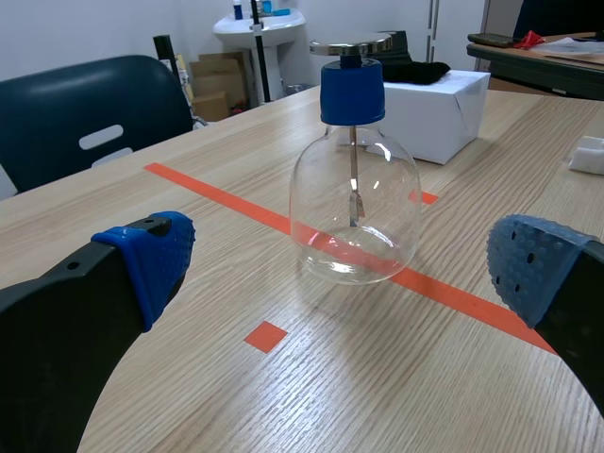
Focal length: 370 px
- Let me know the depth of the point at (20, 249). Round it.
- 35 cm
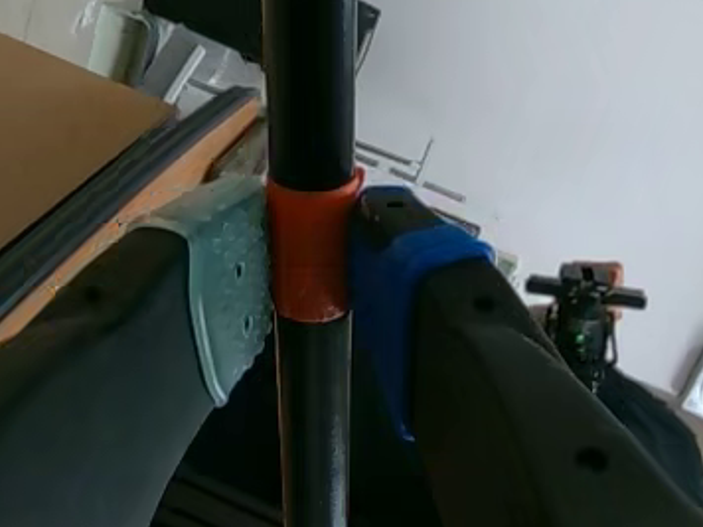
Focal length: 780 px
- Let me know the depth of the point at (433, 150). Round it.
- 228 cm
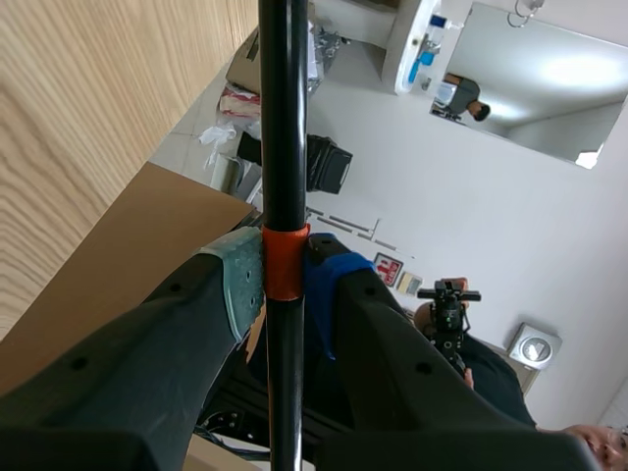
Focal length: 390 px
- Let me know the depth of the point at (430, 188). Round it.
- 221 cm
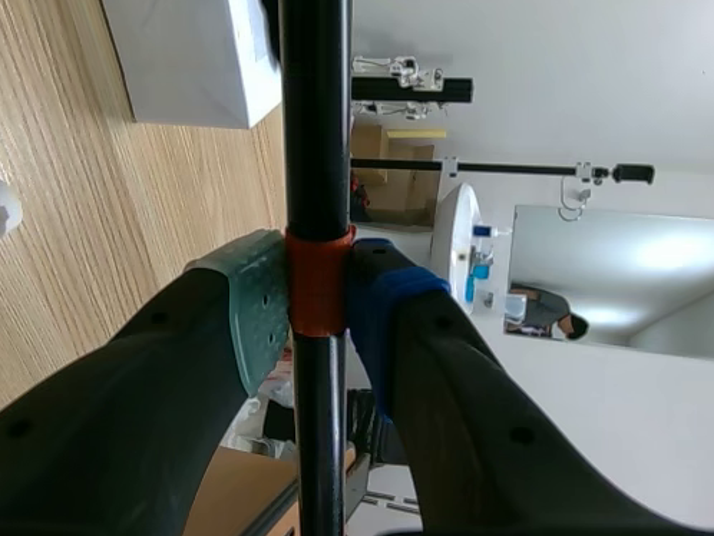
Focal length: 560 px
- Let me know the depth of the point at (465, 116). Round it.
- 232 cm
